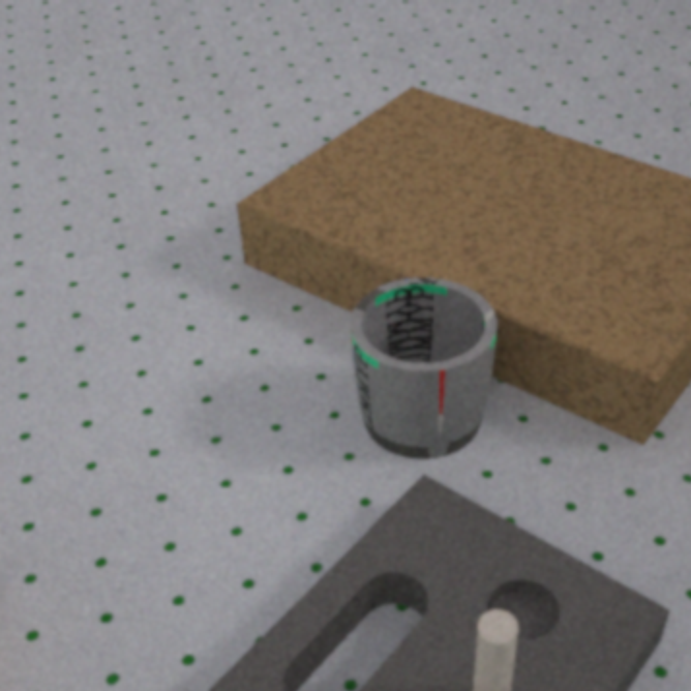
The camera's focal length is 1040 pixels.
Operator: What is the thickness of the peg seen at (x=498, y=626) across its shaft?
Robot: 7 mm
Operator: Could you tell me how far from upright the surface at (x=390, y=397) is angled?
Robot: 2°
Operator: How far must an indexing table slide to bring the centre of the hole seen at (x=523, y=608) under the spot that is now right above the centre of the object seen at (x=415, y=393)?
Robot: 74 mm
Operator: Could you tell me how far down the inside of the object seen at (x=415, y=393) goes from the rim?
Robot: 28 mm
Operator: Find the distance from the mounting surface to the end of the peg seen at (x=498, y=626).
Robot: 26 mm
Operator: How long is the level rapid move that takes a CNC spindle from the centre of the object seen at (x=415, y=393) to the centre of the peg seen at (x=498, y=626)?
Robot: 94 mm
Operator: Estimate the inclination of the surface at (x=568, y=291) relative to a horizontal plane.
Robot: 0°
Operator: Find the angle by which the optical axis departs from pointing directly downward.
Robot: 49°
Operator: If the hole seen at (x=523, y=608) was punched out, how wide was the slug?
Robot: 15 mm
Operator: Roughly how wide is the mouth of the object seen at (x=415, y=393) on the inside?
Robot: 31 mm
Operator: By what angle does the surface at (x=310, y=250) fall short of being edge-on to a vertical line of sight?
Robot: 0°
